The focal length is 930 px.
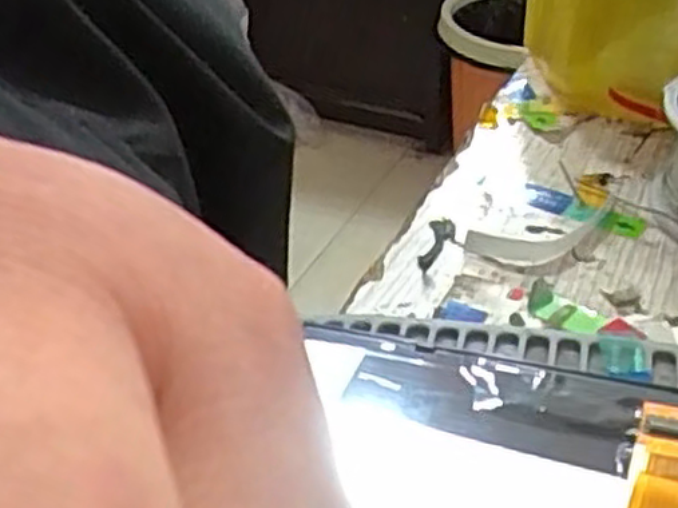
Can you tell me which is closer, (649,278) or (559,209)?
(649,278)

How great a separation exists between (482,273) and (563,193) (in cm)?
4.3

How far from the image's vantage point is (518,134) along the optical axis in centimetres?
28.5

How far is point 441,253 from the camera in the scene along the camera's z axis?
0.235 meters

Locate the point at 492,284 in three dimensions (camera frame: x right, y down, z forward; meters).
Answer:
(0.038, 0.007, 0.225)

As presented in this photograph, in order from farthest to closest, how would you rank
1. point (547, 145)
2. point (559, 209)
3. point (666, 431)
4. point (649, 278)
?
point (547, 145) > point (559, 209) > point (649, 278) > point (666, 431)

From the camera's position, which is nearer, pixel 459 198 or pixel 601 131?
pixel 459 198

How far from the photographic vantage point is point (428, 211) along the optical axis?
0.815 feet

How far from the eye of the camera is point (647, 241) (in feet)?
0.774

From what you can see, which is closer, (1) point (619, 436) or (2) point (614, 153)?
(1) point (619, 436)

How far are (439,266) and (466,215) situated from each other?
21mm

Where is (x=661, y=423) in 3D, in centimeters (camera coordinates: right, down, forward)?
(5.7, 3.0, 16.2)

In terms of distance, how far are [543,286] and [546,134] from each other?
3.04 inches

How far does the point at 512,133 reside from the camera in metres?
0.285

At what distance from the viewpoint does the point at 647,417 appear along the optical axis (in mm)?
164

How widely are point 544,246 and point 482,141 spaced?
0.058 m

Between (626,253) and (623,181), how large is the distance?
3.2 centimetres

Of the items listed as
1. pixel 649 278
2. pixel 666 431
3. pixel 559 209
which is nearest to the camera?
pixel 666 431

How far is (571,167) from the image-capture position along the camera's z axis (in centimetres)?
26.5

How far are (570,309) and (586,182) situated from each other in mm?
59

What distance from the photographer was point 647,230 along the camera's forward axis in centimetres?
23.9

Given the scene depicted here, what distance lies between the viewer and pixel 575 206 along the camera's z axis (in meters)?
0.250

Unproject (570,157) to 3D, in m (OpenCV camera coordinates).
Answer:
(0.069, -0.029, 0.270)
